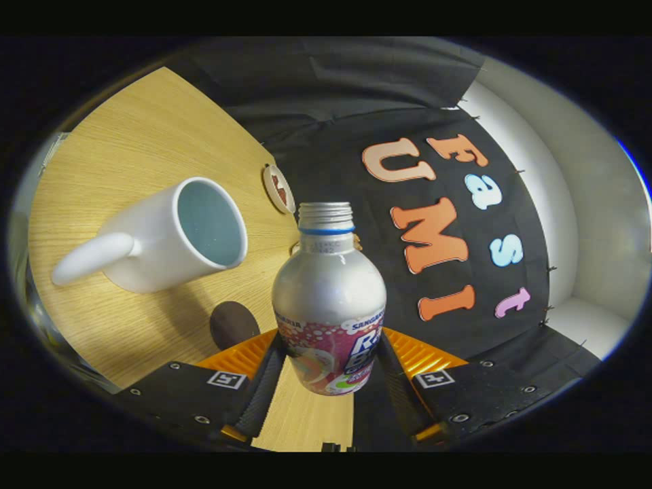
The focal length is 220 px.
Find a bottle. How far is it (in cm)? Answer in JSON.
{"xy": [329, 305], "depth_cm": 10.0}
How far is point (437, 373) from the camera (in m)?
0.071
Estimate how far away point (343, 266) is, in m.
0.107
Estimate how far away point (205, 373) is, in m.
0.068
